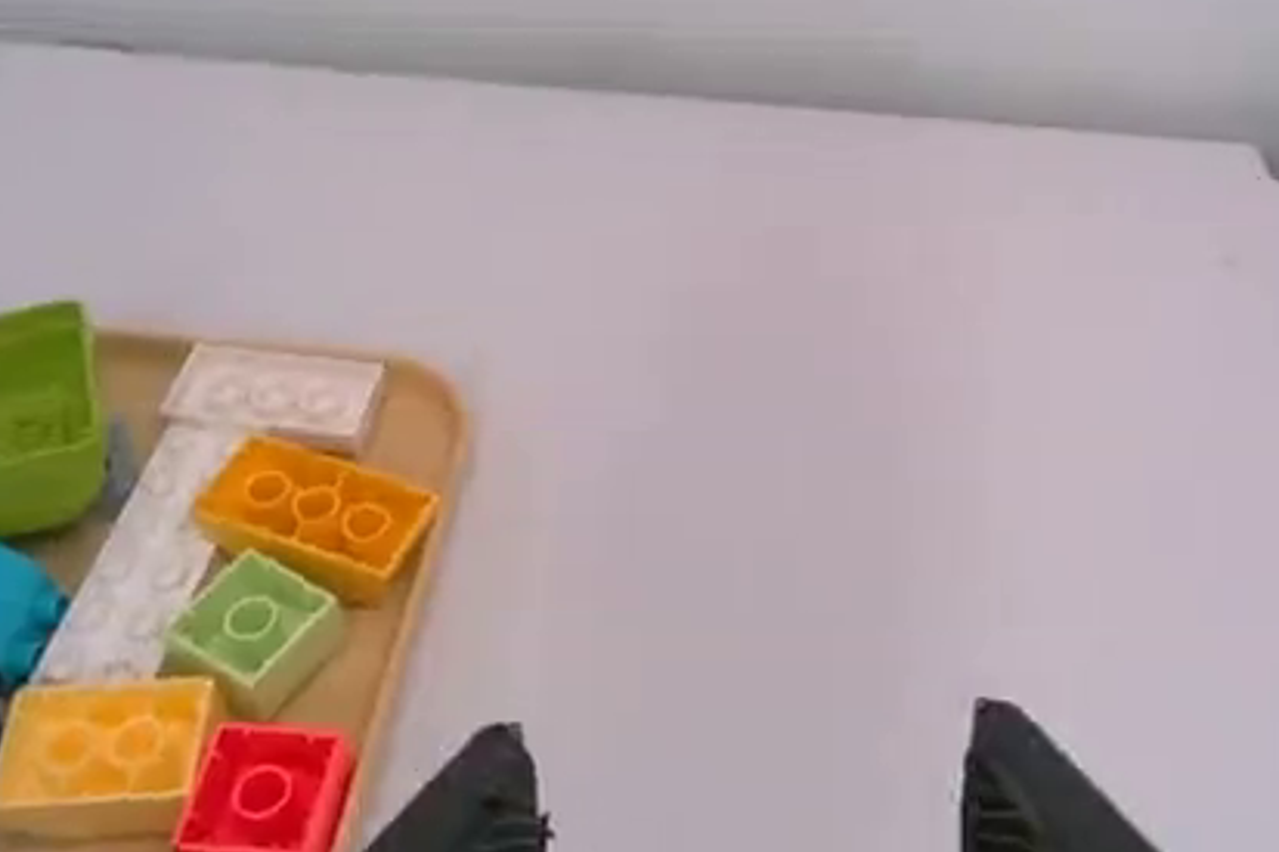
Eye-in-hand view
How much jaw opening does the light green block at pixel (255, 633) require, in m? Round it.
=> 0.04 m.
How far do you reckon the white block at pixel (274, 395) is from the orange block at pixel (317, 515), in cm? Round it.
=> 6 cm.
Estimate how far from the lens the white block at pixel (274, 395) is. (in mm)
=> 395 mm.
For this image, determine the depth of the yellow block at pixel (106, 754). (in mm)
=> 292 mm.
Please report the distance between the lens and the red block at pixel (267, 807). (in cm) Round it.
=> 29 cm.
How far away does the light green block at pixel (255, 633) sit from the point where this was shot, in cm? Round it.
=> 32 cm.
